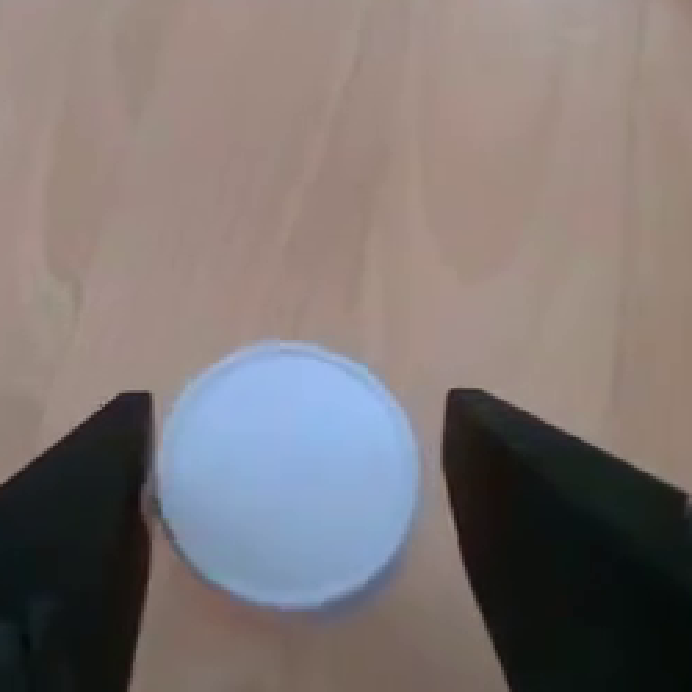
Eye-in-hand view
The white cap at column 286, row 463 — how wide is it in reality? Use millimeters. Just the number. 26
What is the distance between the camera and the white cap at column 286, row 463? Use millimeters. Just the number. 89
